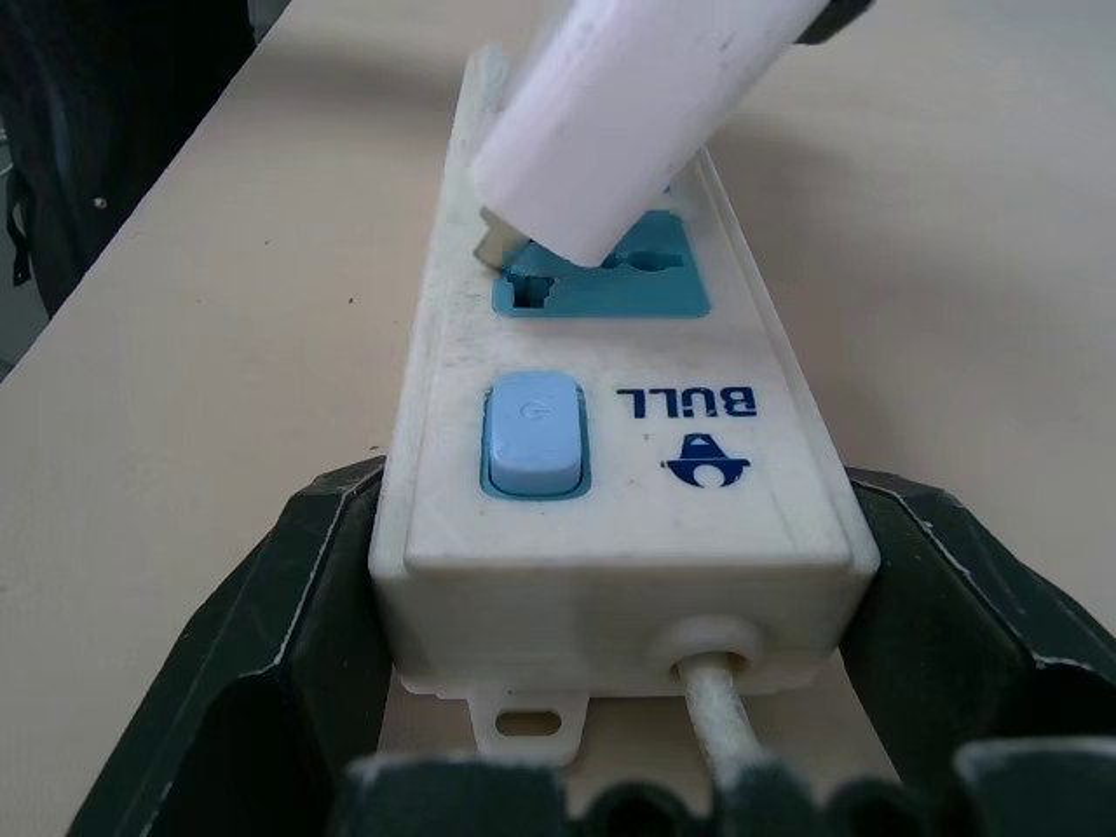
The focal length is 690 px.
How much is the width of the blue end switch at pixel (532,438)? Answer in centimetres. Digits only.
1.2
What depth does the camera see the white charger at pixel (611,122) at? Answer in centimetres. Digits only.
7.5
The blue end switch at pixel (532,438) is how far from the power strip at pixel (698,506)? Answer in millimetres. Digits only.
20
